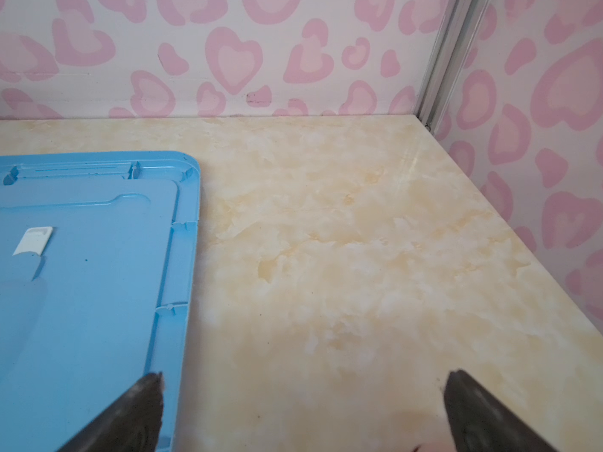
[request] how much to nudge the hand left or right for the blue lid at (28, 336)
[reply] 6.6 in to the left.
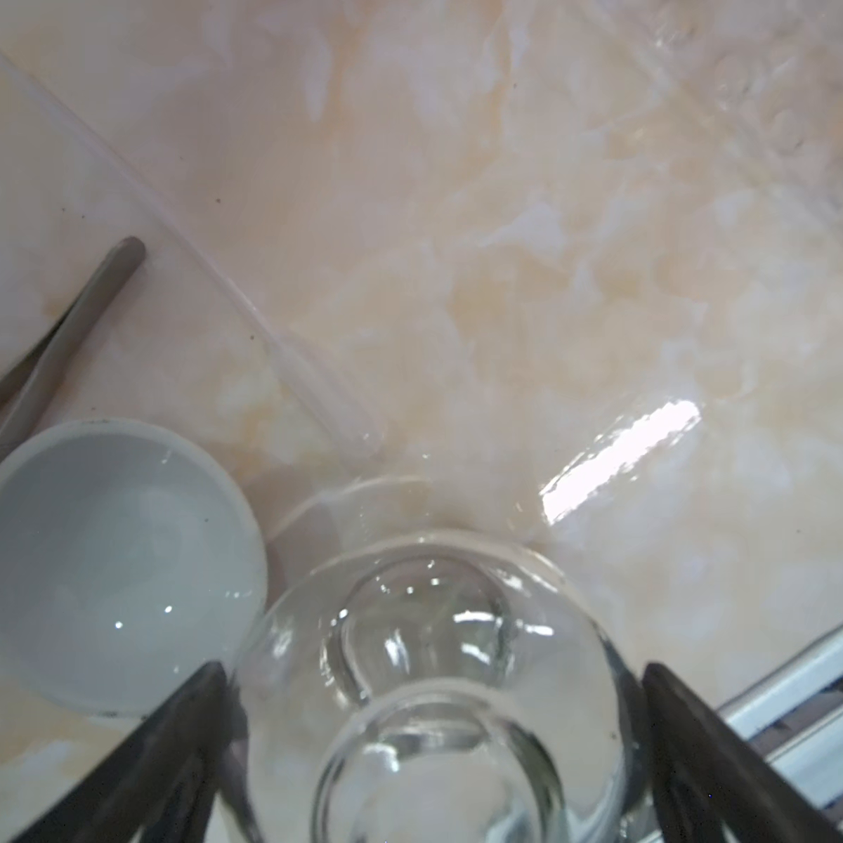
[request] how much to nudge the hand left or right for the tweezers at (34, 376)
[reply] 4.0 in to the left.
